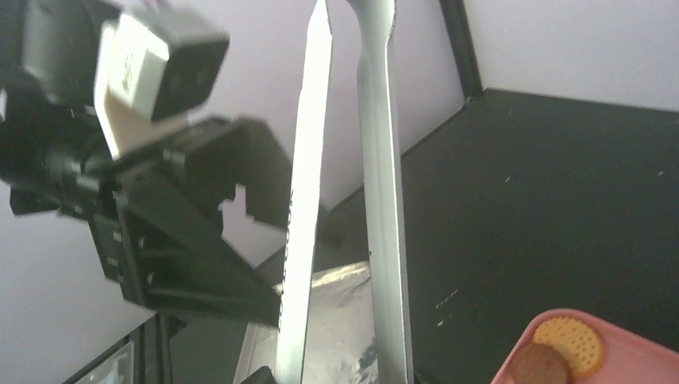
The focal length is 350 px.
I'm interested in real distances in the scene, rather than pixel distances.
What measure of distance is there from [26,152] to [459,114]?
62.5 cm

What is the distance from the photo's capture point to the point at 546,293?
33.4cm

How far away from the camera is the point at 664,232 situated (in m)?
0.328

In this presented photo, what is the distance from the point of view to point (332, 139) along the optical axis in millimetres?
622

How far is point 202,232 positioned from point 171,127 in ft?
0.218

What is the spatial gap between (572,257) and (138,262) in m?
0.384

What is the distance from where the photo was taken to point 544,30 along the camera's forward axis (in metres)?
0.531

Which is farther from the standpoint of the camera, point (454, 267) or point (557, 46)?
point (557, 46)

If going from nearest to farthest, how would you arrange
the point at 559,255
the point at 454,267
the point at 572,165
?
1. the point at 559,255
2. the point at 454,267
3. the point at 572,165

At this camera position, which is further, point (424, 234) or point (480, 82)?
point (480, 82)

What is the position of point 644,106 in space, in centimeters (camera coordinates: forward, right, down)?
(48.3, 43.5, -12.3)

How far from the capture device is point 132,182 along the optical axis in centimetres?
14.3

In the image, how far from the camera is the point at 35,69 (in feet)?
0.582

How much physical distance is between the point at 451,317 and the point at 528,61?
1.544ft

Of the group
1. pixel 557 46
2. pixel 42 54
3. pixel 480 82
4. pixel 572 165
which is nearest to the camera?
pixel 42 54

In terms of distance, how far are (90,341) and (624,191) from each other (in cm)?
77.5

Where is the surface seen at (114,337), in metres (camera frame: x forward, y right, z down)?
(0.569, -0.366, 0.239)

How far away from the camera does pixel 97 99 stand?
0.158m

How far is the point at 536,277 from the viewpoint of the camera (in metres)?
0.350

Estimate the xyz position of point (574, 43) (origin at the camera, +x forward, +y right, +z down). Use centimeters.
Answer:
(50.6, 35.2, -22.1)

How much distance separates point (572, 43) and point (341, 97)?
359 mm

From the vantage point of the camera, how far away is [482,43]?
2.107 feet

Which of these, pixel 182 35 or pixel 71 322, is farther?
pixel 71 322
